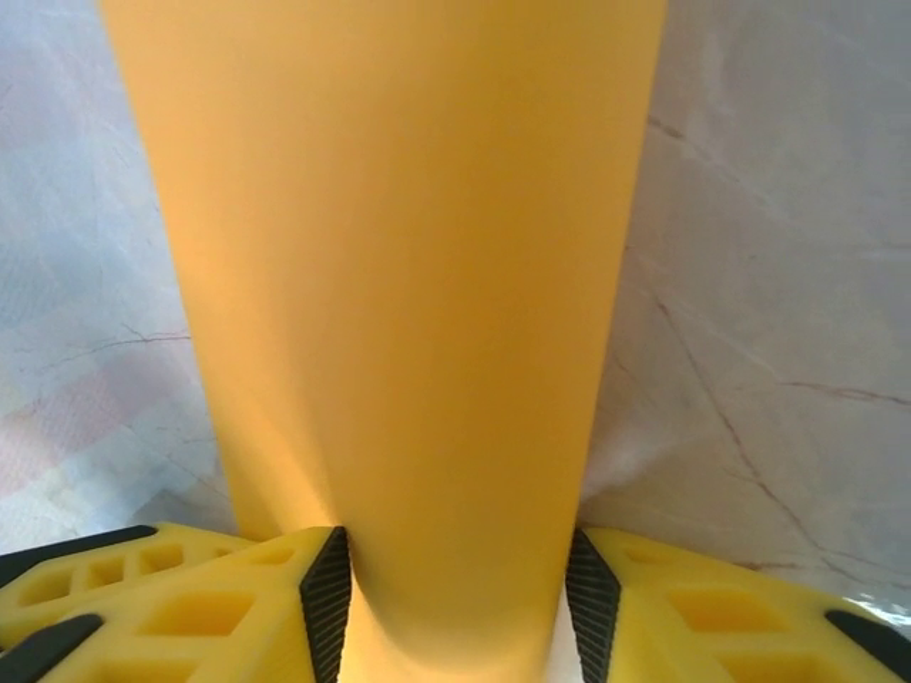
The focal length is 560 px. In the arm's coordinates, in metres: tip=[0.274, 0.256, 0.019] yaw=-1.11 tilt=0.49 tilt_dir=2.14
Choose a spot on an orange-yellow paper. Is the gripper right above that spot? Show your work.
Orange-yellow paper: pixel (396, 178)
Where the gripper would land: (457, 554)
Gap right in the picture ~ -0.006 m
Gap up in the picture ~ 0.061 m
Picture right, in the arm's axes = (cos(yaw), sin(yaw)) = (cos(-1.11), sin(-1.11)) = (0.445, -0.896)
Picture up, in the arm's axes = (-sin(yaw), cos(yaw)) = (0.896, 0.445)
Move = gap right * picture right + gap up * picture up = -0.006 * (0.445, -0.896) + 0.061 * (0.896, 0.445) = (0.052, 0.033) m
Target = tip + move = (0.274, 0.256) + (0.052, 0.033) = (0.326, 0.289) m
Distance to move = sqrt(0.052**2 + 0.033**2) = 0.062 m
Lined up (within 0.02 m)? 0.062 >= 0.02, so no
